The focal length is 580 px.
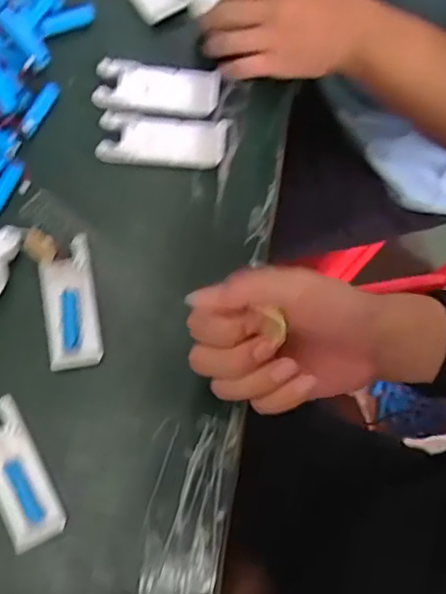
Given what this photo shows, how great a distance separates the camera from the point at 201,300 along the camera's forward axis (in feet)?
1.15

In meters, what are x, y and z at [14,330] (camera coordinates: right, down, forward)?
(-0.169, 0.028, 0.439)

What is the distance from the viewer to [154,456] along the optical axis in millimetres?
431

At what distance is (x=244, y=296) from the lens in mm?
353

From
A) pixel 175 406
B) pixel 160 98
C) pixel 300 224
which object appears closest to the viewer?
pixel 175 406

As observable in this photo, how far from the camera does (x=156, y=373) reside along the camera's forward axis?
0.45 m

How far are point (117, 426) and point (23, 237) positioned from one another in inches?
6.52

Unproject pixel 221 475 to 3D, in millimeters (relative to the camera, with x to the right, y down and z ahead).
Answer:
(-5, 136, 432)

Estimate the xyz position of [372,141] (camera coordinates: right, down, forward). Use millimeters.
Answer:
(159, -172, 719)

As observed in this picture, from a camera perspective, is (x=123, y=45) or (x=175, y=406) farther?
(x=123, y=45)

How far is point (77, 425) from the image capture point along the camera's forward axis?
427 mm

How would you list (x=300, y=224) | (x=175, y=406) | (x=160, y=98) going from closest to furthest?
1. (x=175, y=406)
2. (x=160, y=98)
3. (x=300, y=224)

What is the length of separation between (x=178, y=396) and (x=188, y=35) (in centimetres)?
34.5

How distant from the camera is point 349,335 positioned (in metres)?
0.38

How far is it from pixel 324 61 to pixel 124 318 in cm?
26.8

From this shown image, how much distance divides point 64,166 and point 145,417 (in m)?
0.23

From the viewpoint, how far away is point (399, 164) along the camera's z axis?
28.65 inches

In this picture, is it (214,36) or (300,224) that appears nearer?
(214,36)

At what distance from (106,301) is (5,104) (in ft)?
0.59

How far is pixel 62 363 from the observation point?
1.432 feet

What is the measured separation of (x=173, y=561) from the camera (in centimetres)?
41.1

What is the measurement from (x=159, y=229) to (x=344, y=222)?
38.6 centimetres
